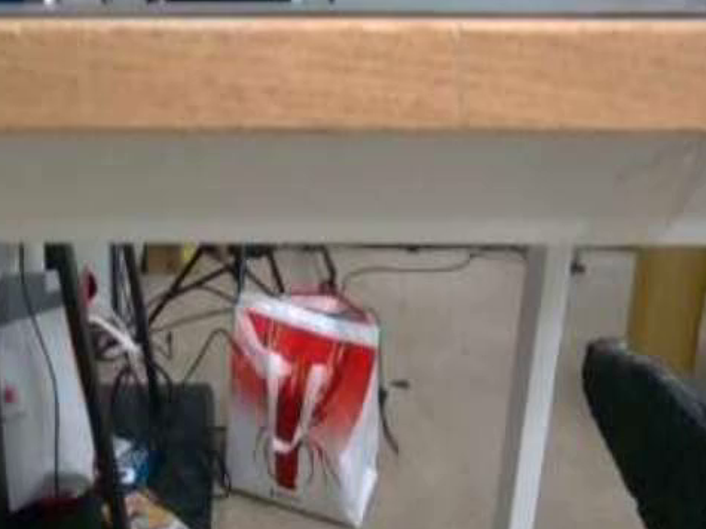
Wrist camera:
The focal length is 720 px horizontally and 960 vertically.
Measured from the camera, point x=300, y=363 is 1.37 meters away.
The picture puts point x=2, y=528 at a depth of 1.04 meters.
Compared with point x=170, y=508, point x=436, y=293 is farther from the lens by 1.42 meters.
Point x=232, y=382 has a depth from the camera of 1.44 meters.
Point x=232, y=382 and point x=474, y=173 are 1.21 meters apart.
